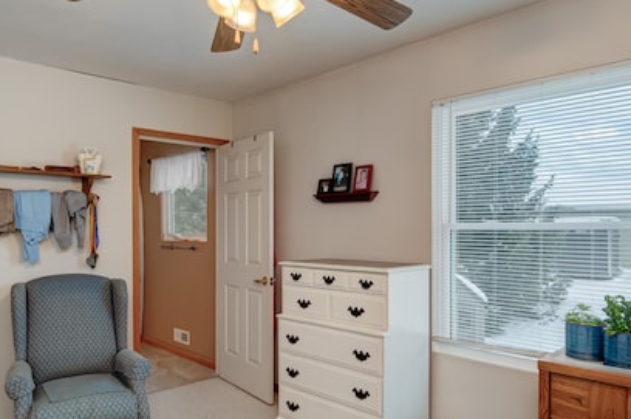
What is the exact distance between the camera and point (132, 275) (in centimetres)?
358

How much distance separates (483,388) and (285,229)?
1.87m

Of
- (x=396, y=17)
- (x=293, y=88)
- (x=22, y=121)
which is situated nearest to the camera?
(x=396, y=17)

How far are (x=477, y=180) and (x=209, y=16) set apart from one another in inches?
70.8

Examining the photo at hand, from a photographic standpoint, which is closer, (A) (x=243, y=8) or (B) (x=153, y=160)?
(A) (x=243, y=8)

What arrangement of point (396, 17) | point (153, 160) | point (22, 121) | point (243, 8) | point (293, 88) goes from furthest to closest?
point (153, 160), point (293, 88), point (22, 121), point (396, 17), point (243, 8)

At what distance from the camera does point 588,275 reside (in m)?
2.55

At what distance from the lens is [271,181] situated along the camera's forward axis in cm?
365

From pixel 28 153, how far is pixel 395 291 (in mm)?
2644

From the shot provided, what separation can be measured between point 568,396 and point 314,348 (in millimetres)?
1333

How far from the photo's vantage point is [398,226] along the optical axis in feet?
10.5

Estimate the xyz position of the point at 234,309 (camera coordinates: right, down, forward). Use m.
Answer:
(-0.73, 0.90, 4.02)

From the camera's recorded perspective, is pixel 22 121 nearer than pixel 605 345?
No

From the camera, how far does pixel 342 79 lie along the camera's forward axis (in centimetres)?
355

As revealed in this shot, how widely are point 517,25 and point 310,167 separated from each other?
1620 millimetres

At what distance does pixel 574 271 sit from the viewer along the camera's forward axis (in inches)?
102

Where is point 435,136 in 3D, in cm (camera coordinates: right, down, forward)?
(71, -44, 306)

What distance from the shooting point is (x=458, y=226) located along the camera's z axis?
297 cm

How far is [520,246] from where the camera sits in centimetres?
275

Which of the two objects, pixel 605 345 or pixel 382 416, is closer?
pixel 605 345

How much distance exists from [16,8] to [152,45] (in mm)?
795

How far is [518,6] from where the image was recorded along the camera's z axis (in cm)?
274

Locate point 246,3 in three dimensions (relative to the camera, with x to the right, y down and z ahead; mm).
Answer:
(-221, -631, 1462)
